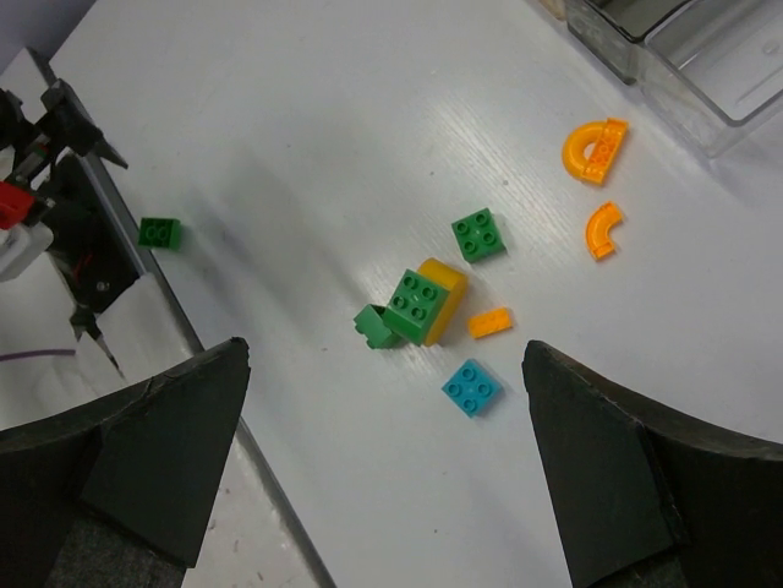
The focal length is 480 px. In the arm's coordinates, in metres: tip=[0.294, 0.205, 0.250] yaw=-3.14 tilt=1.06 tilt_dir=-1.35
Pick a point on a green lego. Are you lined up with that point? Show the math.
Green lego: pixel (480, 239)
Going straight down, the gripper lands at: (510, 356)
Error right in the image ≈ -0.017 m
Error up in the image ≈ 0.088 m
Image right, in the arm's axes = (cos(yaw), sin(yaw)) = (cos(-3.14), sin(-3.14)) = (-1.000, -0.002)
Image up, in the arm's axes = (-sin(yaw), cos(yaw)) = (0.002, -1.000)
Move = error right * image right + error up * image up = -0.017 * (-1.000, -0.002) + 0.088 * (0.002, -1.000) = (0.017, -0.088) m
New position = tip + move = (0.294, 0.205) + (0.017, -0.088) = (0.311, 0.117) m
Distance to move = sqrt(0.017^2 + (-0.088)^2) = 0.090 m
Lined up (within 0.02 m)? 0.090 >= 0.02, so no
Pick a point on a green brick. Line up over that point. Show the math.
Green brick: pixel (368, 321)
Going straight down, the gripper lands at: (510, 356)
Error right in the image ≈ -0.105 m
Error up in the image ≈ 0.027 m
Image right, in the arm's axes = (cos(yaw), sin(yaw)) = (cos(-3.14), sin(-3.14)) = (-1.000, -0.002)
Image up, in the arm's axes = (-sin(yaw), cos(yaw)) = (0.002, -1.000)
Move = error right * image right + error up * image up = -0.105 * (-1.000, -0.002) + 0.027 * (0.002, -1.000) = (0.105, -0.027) m
New position = tip + move = (0.294, 0.205) + (0.105, -0.027) = (0.399, 0.178) m
Distance to move = sqrt(0.105^2 + (-0.027)^2) = 0.108 m
Lined up already (within 0.02 m)? 0.108 >= 0.02, so no
